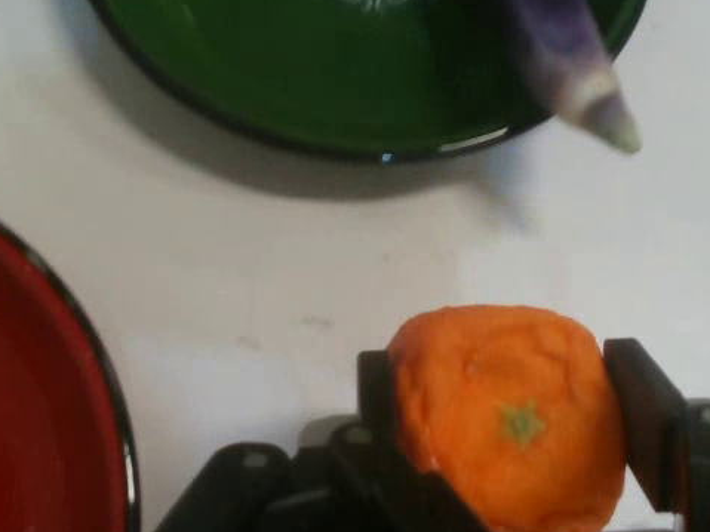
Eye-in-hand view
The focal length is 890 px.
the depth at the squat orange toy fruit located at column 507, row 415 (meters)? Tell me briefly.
I'd say 0.163 meters.
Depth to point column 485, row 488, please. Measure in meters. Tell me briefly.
Maybe 0.156 meters.
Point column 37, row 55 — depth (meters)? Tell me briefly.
I'd say 0.334 meters.
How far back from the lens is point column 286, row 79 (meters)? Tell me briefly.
Roughly 0.337 meters.
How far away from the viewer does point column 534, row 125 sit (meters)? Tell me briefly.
0.313 meters.
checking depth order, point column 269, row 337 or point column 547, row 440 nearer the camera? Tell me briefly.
Should be point column 547, row 440.
